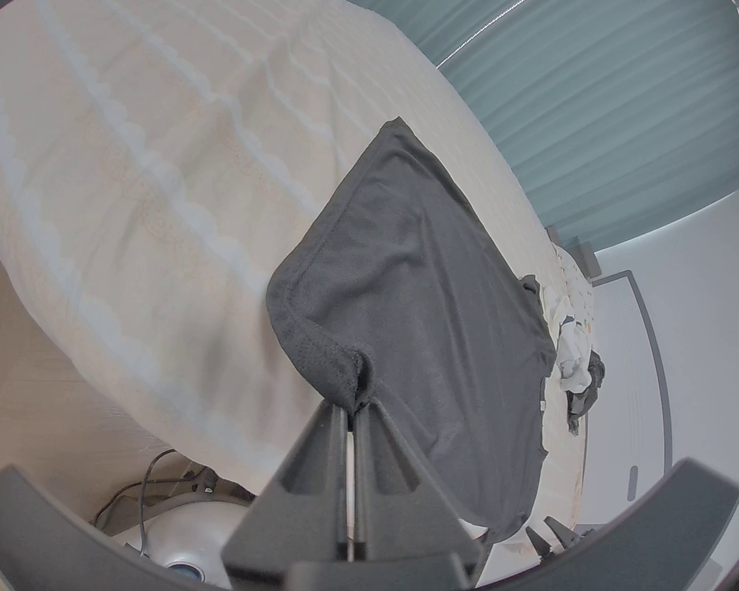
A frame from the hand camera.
- measured depth of pixel column 480, row 293: 32.2 cm
- pixel column 207, row 372 camera range: 10.5 cm
- pixel column 231, row 435 z-depth: 10.7 cm
- distance between pixel column 220, row 190 and pixel column 333, row 301: 10.4 cm
- sensor-to-pixel column 339, row 158 distance: 20.7 cm
